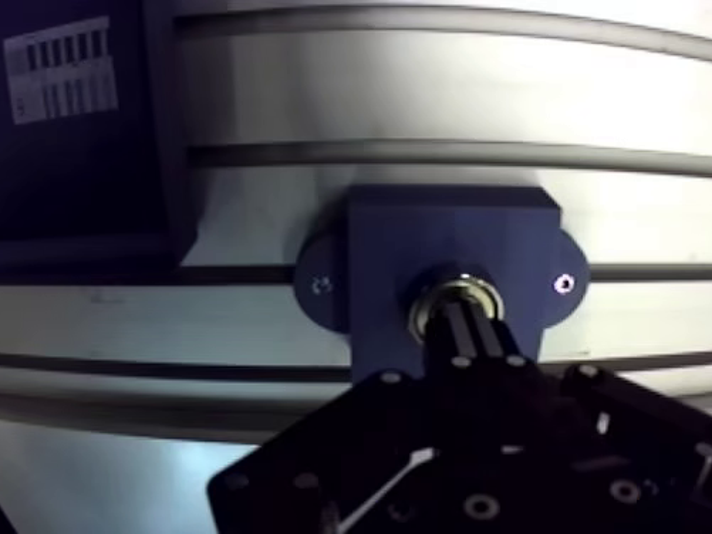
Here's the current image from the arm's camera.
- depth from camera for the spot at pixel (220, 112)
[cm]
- 19.2 cm.
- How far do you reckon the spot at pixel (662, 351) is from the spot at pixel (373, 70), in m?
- 0.188 m.
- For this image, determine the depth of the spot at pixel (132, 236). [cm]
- 18.4 cm.
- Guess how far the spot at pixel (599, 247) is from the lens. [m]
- 0.212 m.
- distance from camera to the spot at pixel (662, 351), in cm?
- 23.4 cm.
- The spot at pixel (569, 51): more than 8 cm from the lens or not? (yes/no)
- Yes.
